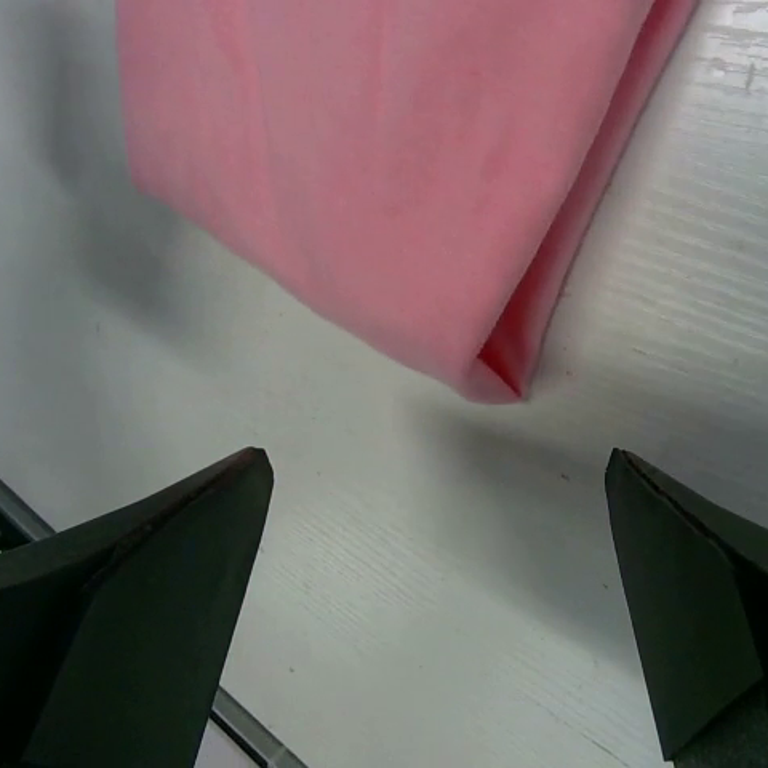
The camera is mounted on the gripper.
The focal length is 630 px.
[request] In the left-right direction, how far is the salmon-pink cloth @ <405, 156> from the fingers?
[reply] Left 0.008 m.
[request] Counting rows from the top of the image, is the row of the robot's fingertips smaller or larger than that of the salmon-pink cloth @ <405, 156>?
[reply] Larger.
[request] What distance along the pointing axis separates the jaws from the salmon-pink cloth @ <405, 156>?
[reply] 0.054 m.
